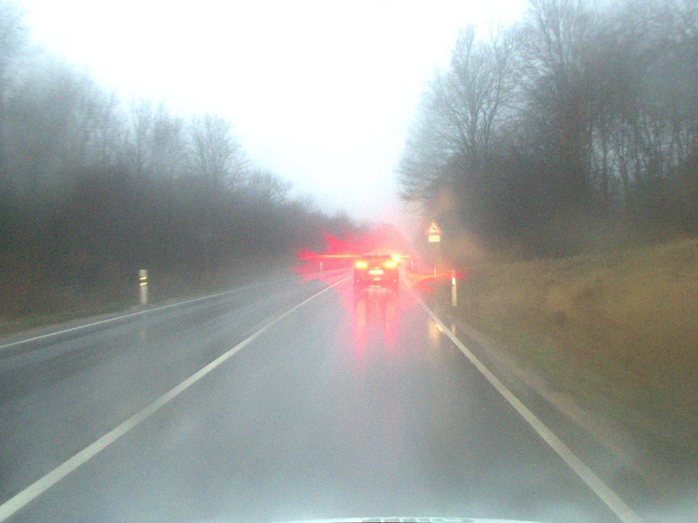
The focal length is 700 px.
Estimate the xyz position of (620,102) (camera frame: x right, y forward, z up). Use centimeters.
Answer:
(1029, 2627, 575)

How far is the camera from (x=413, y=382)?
3512cm

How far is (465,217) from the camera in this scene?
115ft

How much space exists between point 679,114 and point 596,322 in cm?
1523

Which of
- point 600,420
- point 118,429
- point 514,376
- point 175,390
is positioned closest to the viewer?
point 118,429

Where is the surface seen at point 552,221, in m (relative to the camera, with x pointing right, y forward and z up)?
(10.00, 34.08, 1.86)

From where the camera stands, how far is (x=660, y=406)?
723 centimetres

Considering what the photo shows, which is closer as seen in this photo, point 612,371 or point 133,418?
point 133,418

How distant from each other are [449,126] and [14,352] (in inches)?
1041

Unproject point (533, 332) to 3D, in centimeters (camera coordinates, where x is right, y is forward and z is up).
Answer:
(354, 1336, -130)

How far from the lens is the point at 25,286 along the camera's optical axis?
77.9 feet

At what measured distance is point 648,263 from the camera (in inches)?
609

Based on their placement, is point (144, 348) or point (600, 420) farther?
point (144, 348)

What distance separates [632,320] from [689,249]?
3.66 m

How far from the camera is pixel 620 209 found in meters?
26.9

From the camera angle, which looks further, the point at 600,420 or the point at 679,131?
the point at 679,131

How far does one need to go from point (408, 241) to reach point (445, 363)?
615 cm

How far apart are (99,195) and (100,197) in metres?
0.16

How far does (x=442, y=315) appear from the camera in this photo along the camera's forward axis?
116ft

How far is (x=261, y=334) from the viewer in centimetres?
1333

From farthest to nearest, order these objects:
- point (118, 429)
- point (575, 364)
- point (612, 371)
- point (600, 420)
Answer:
1. point (575, 364)
2. point (612, 371)
3. point (600, 420)
4. point (118, 429)

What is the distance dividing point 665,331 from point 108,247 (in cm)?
3149

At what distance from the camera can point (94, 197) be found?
30029 mm
